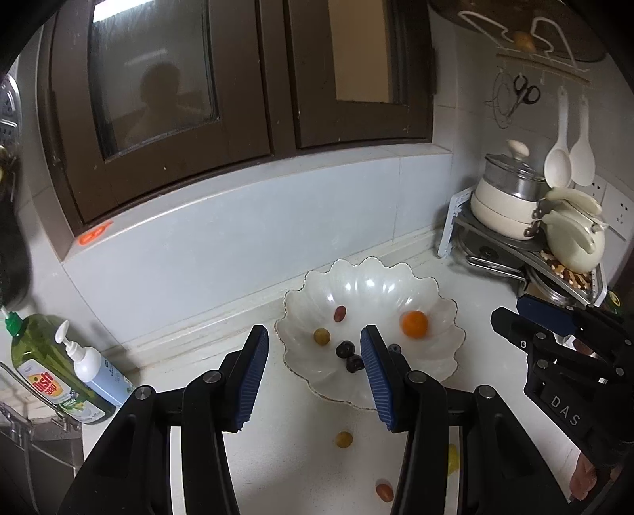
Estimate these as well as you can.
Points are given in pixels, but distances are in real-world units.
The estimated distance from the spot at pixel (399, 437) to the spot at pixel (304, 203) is 36.3 cm.
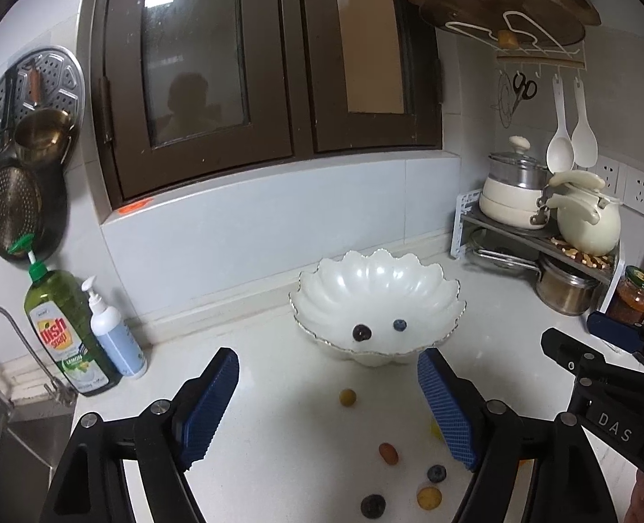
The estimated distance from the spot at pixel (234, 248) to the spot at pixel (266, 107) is 26.5 cm.
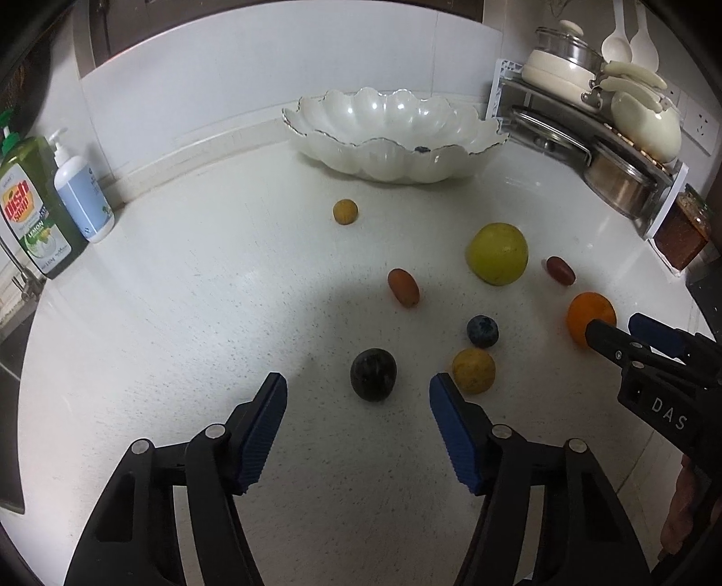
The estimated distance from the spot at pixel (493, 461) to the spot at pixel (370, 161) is 24.2 cm.
